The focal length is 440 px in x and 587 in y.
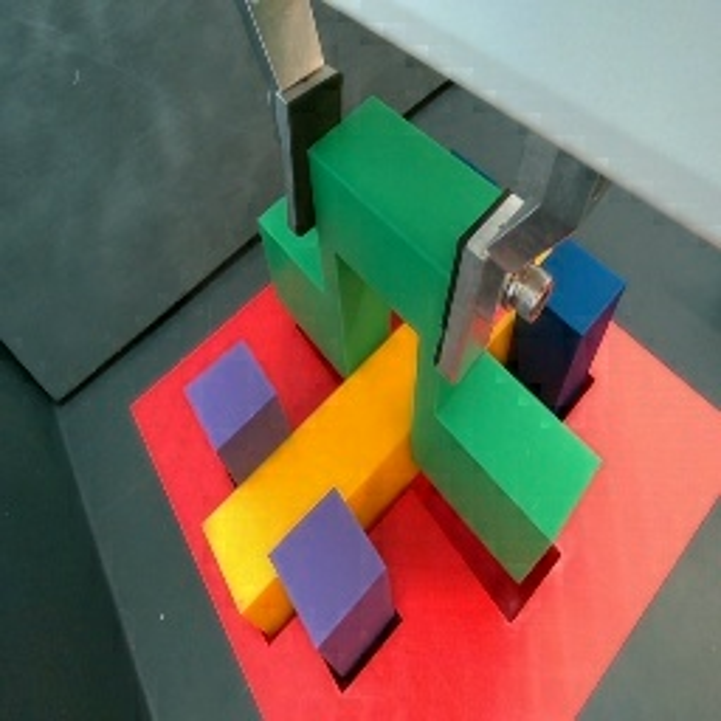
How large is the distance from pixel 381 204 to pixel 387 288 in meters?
0.02

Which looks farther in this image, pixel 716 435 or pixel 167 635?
pixel 167 635

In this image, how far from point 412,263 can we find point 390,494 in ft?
0.33

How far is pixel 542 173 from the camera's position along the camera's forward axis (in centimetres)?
9.4

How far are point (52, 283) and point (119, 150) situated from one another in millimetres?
89

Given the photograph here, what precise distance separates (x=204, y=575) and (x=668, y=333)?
0.31 meters

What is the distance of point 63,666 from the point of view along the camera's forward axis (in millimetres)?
214

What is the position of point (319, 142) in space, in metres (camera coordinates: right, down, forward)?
(-0.011, -0.058, 0.153)

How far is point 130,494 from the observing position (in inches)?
11.57

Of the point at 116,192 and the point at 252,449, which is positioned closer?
the point at 252,449

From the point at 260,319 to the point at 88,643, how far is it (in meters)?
0.16

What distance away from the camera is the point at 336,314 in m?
0.20

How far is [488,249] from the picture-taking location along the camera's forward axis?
10.8cm

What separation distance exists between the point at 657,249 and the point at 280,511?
12.24 inches

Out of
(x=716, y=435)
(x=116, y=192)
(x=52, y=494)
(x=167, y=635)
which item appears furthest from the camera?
(x=116, y=192)

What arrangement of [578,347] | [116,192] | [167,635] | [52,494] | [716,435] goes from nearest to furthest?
1. [578,347]
2. [716,435]
3. [167,635]
4. [52,494]
5. [116,192]

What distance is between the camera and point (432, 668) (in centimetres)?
18.2

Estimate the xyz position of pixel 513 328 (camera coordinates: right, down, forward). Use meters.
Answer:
(0.077, -0.013, 0.208)

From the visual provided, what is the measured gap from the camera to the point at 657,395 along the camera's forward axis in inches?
8.59

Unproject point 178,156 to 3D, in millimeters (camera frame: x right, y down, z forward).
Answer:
(-137, -123, 348)

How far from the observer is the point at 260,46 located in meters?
0.14

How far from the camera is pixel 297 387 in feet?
0.81

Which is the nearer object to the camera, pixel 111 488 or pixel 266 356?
pixel 266 356
